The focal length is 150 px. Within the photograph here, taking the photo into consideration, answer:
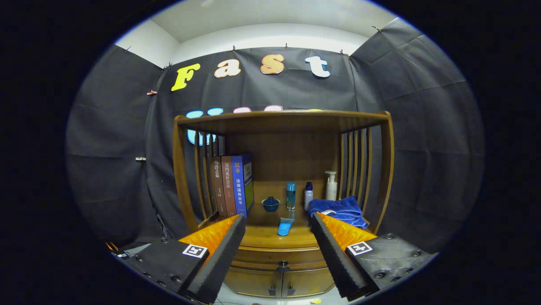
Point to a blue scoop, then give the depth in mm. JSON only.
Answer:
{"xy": [285, 226], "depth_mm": 407}

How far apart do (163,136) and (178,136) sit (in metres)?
1.00

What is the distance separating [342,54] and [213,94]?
143.6cm

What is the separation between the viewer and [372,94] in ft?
2.94

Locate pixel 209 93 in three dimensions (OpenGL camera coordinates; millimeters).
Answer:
(-526, 580, -1076)

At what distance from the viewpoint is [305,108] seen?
1033 mm

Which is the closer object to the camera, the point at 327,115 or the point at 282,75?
the point at 327,115

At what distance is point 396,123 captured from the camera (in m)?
0.67

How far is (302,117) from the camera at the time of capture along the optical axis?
1.074 feet

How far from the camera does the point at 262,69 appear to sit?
1.10 meters

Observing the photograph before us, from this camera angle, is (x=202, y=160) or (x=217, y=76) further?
(x=217, y=76)

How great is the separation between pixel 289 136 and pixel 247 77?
2.757 feet

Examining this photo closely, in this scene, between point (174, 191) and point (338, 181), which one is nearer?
point (338, 181)

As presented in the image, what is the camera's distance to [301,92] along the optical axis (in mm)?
1049

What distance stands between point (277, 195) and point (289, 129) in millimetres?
352

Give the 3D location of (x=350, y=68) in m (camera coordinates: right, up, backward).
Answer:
(0.784, 0.978, -1.056)

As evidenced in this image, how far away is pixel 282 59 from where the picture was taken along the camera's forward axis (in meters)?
1.11

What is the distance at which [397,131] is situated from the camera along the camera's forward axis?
2.203 ft
